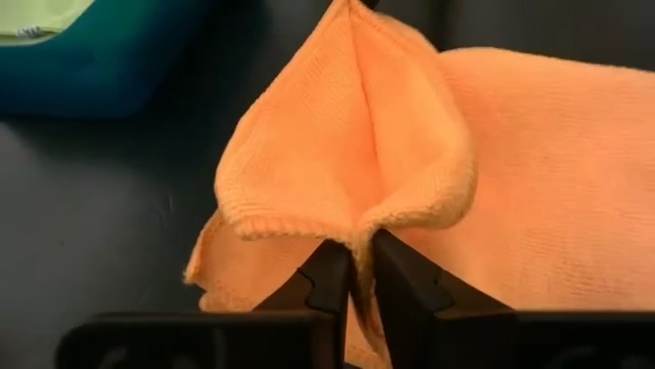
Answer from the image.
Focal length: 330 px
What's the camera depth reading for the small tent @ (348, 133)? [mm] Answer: The depth is 129 mm.
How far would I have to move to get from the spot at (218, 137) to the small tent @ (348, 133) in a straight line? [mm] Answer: About 113 mm, straight-line.
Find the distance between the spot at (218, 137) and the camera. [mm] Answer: About 210 mm from the camera.
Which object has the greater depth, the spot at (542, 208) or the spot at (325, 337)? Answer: the spot at (542, 208)
